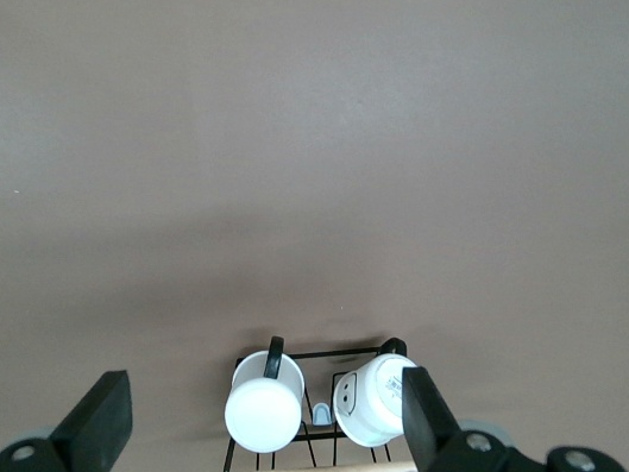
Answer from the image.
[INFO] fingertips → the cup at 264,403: 0.38 m
